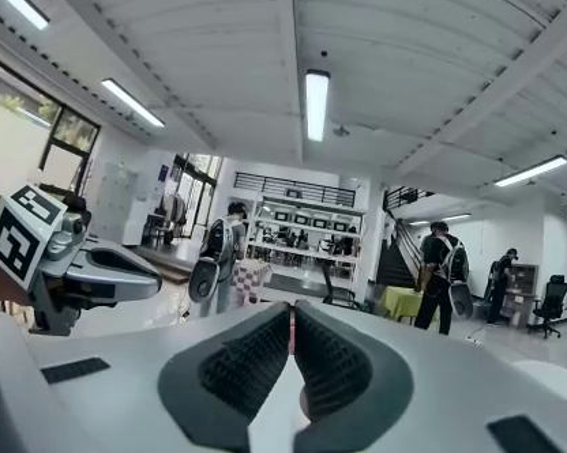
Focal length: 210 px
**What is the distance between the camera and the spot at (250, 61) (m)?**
1.77

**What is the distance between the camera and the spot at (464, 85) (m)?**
1.31

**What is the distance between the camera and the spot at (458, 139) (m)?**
2.17

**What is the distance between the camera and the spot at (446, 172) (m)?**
3.20

